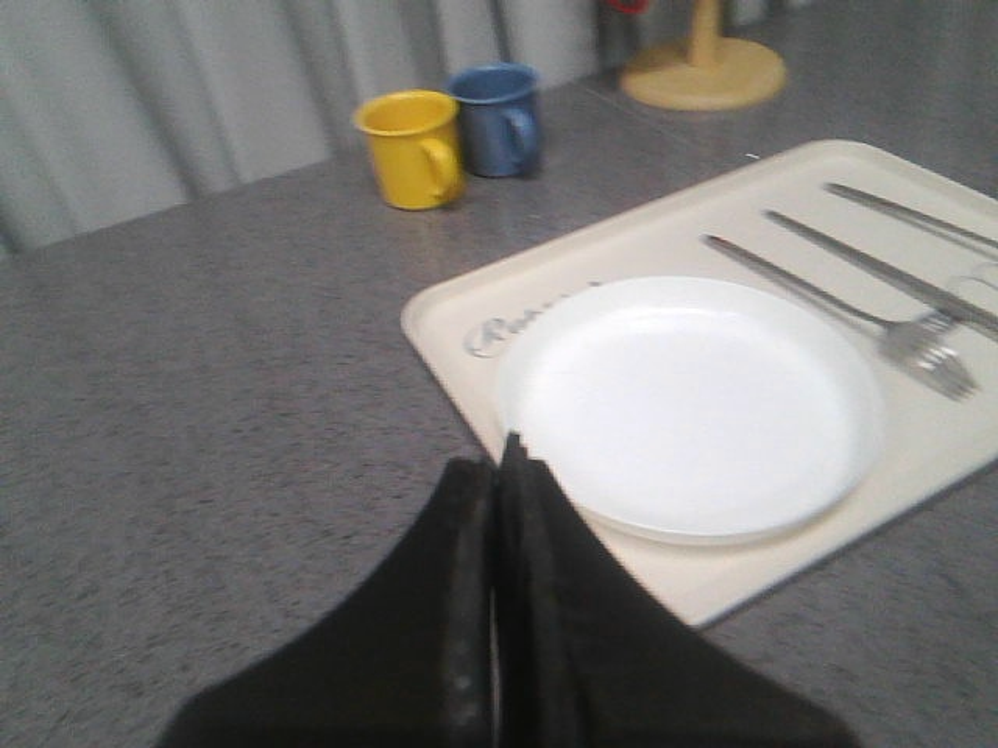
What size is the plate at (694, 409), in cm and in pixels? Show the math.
Physical span ≈ 18.3 cm
Edge pixels: (496, 409), (883, 409)
Span in the image = 883 - 496 = 387 px
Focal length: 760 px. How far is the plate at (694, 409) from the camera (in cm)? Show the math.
Depth = focal length × physical span / span in the image = 760 × 18.3 / 387 = 35.9 cm
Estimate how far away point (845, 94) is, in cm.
67.1
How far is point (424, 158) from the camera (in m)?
0.565
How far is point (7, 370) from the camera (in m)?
0.498
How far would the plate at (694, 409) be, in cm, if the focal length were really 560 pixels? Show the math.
Depth = focal length × physical span / span in the image = 560 × 18.3 / 387 = 26.5 cm
